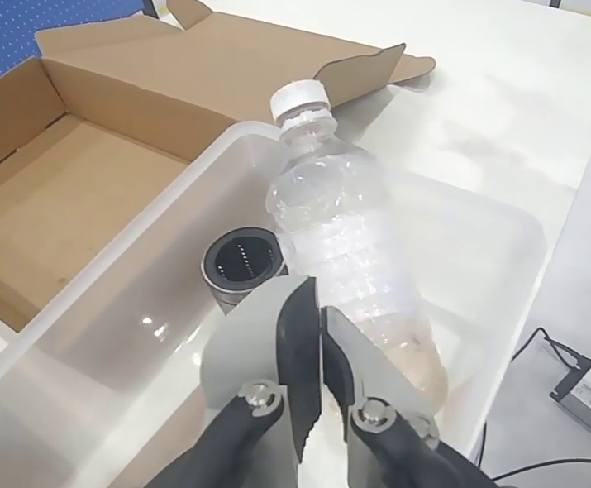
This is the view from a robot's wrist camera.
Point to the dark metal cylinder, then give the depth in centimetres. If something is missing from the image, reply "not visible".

<241, 263>, 24.9 cm

